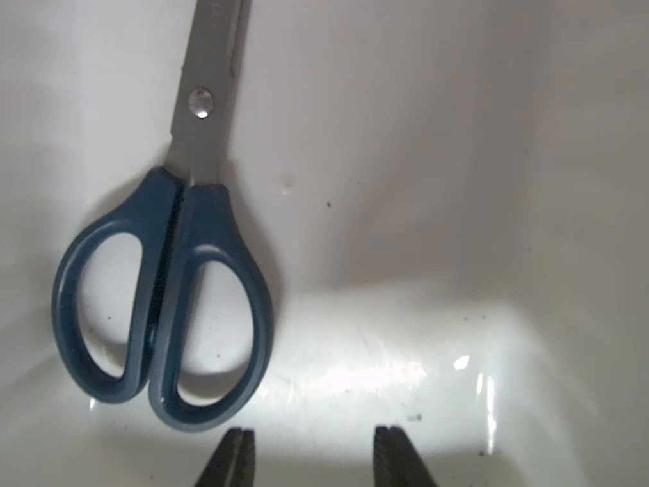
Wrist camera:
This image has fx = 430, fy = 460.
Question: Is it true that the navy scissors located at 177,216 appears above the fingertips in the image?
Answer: Yes.

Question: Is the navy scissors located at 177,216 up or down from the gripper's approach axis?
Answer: It's up in the gripper's frame.

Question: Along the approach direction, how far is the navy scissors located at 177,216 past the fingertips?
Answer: 4.6 centimeters or so.

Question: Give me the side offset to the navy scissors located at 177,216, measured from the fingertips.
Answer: 3.8 centimeters left, more or less.

